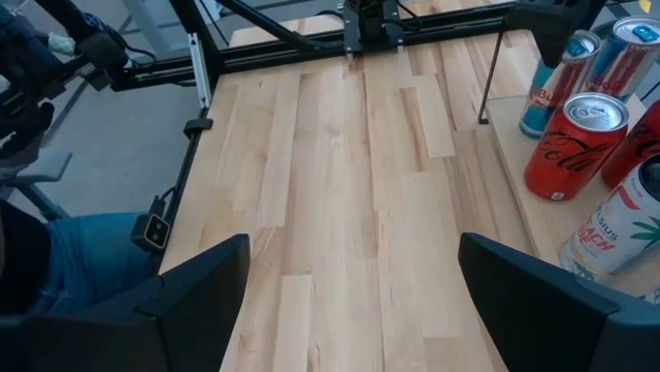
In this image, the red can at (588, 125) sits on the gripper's right.
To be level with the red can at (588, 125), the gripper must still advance 0.221 meters.
